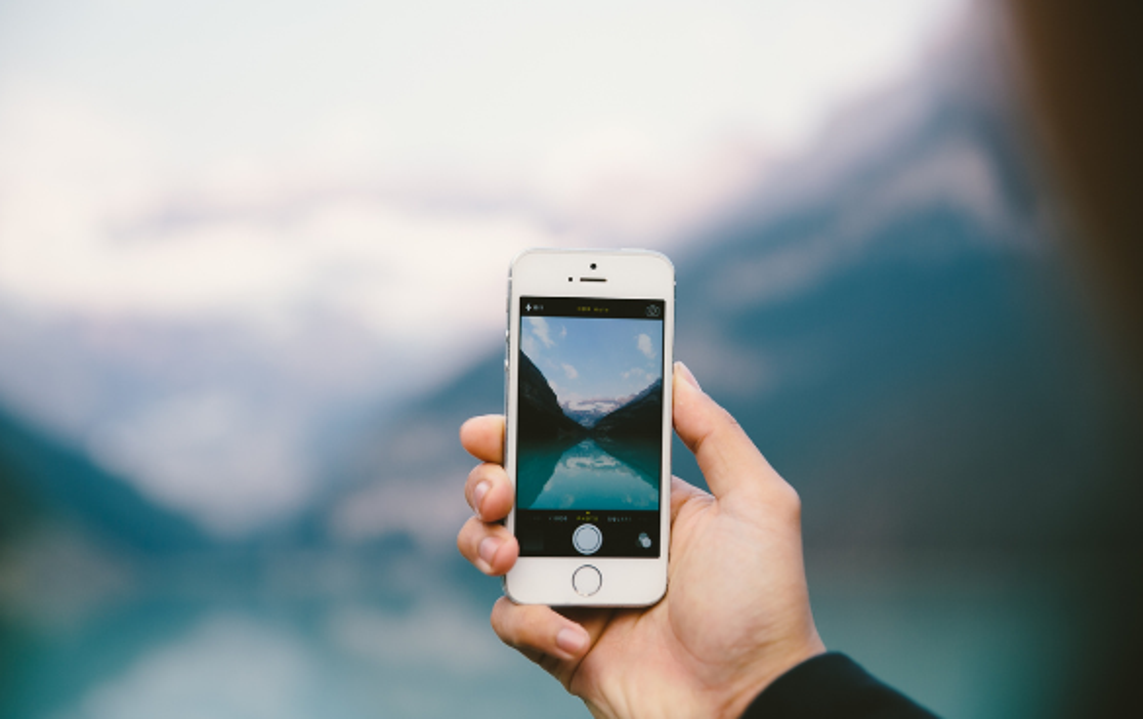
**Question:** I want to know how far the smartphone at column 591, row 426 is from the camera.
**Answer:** The camera is 11.3 in from the smartphone at column 591, row 426.

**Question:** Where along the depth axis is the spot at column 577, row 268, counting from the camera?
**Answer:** Maybe 11.7 in.

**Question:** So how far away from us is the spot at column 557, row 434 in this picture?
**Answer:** 11.3 in.

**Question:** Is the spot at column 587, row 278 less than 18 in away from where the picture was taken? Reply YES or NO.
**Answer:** YES.

